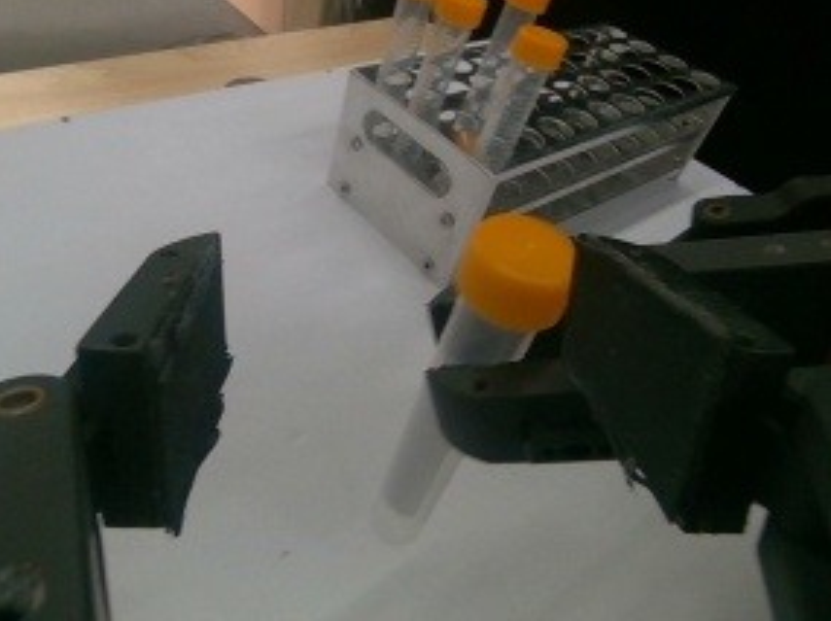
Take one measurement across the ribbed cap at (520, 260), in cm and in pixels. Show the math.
Actual span ≈ 2.1 cm
Endpoints: (499, 325), (534, 220)
Apparent span = sqrt((534 - 499)^2 + (325 - 220)^2) = 111 px
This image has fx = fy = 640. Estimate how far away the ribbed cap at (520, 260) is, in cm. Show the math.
Depth = focal length * actual span / apparent span = 640 * 2.1 / 111 = 12.1 cm
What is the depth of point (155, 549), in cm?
20.8
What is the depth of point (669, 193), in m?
0.434
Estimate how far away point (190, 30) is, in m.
2.099
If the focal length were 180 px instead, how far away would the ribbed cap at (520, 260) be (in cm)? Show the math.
Depth = focal length * actual span / apparent span = 180 * 2.1 / 111 = 3.4 cm
